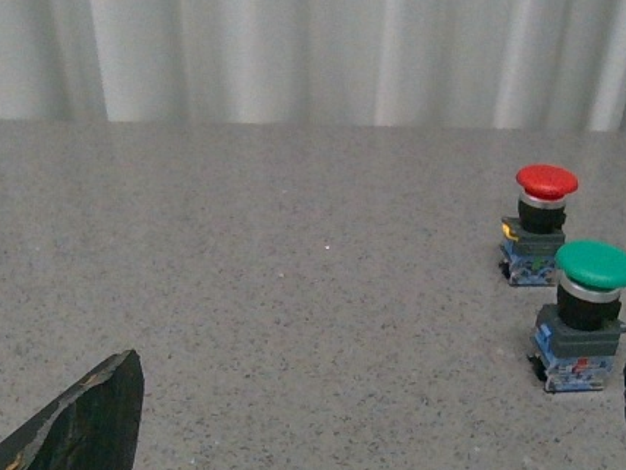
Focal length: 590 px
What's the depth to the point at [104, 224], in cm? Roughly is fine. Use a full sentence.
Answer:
The z-distance from the camera to the point at [104, 224] is 47 centimetres.
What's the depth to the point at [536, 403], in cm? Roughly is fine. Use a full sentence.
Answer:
The z-distance from the camera to the point at [536, 403] is 30 centimetres.
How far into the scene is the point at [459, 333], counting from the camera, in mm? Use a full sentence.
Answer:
The range from the camera to the point at [459, 333] is 348 millimetres.
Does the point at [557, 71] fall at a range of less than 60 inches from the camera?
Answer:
yep
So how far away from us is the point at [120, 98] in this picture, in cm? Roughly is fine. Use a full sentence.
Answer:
From the lens, the point at [120, 98] is about 68 centimetres away.
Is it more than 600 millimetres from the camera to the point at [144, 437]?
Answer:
nope
